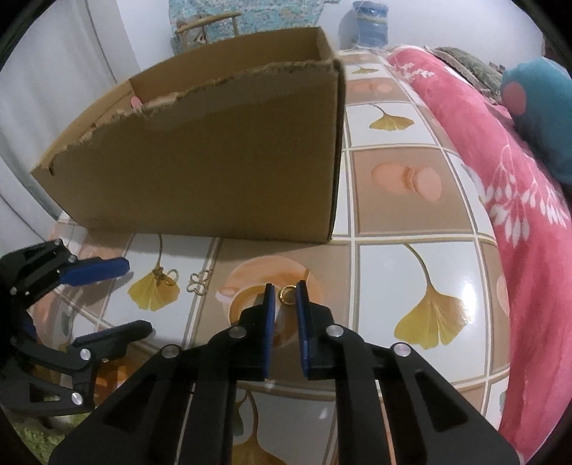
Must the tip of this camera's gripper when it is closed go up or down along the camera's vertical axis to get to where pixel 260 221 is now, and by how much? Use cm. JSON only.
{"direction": "up", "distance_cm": 4.7}

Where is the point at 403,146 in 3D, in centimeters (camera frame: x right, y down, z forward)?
(11.8, -9.0, 18.0)

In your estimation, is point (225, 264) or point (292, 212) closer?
point (292, 212)

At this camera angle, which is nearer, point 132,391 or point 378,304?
point 132,391

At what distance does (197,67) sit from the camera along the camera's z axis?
217 millimetres

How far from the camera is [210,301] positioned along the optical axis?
141 millimetres

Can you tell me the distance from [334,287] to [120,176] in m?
0.16

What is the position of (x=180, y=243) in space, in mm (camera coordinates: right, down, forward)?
(-85, 5, 168)

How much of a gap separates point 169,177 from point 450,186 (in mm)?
209

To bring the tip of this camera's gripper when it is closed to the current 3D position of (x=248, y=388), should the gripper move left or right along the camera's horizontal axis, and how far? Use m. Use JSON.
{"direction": "left", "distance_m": 0.021}

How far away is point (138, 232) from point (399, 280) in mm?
222

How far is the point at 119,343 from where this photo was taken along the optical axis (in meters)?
0.09

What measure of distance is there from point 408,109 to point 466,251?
7.72 inches

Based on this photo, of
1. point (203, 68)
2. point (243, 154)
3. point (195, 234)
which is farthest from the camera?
point (203, 68)

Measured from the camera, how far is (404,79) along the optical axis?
27.7 cm

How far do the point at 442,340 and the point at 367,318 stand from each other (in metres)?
0.05

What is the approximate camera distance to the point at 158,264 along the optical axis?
0.16 meters

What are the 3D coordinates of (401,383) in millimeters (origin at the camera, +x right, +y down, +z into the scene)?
(39, 48, 54)

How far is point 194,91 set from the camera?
6.6 cm

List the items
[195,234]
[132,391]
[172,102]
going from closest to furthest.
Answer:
[132,391] < [172,102] < [195,234]

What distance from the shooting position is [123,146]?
8.8 cm

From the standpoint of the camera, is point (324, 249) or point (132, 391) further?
point (324, 249)

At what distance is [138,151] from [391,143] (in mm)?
212

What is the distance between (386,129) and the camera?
0.20m

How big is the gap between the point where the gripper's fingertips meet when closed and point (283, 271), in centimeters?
2.2

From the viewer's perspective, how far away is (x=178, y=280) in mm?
151

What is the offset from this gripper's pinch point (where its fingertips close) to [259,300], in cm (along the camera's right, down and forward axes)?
(-1.6, 0.4, 0.8)
